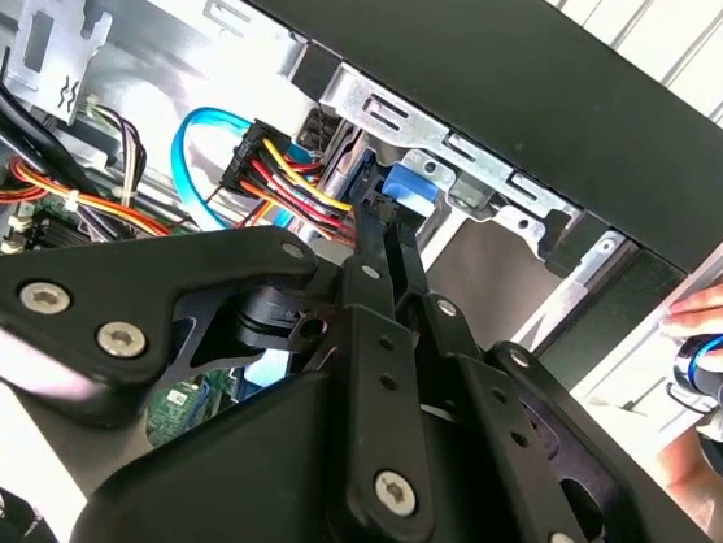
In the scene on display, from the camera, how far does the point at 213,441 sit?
0.219 feet

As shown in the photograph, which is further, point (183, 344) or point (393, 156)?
point (393, 156)

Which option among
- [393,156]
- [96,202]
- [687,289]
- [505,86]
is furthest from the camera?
[687,289]

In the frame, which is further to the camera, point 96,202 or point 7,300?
point 96,202

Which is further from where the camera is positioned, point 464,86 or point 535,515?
point 464,86

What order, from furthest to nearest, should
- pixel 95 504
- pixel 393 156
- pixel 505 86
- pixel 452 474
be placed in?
pixel 393 156
pixel 505 86
pixel 452 474
pixel 95 504

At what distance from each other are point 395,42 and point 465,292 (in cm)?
17.6

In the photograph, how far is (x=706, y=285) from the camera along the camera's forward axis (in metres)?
0.358

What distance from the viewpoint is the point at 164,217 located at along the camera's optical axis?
1.075 ft

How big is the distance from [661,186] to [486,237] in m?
0.140

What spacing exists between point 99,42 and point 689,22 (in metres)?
0.307

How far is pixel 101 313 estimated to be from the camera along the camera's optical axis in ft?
0.235

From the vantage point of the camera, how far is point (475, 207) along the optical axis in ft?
0.538

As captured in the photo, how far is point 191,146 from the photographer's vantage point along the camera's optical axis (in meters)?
0.310

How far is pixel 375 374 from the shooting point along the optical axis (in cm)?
8.4

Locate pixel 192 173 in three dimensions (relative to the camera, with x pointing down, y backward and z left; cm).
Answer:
(-6.2, -31.8, 10.6)

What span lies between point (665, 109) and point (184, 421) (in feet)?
1.228

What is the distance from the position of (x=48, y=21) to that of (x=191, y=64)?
3.08 inches

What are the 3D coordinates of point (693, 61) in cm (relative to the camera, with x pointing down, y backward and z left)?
(-11.9, -29.8, -18.8)

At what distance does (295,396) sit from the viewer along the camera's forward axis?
0.081 m

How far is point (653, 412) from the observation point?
1.359 ft

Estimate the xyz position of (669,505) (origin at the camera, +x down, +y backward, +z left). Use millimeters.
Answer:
(41, -90, -53)

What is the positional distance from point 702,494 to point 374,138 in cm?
49.3
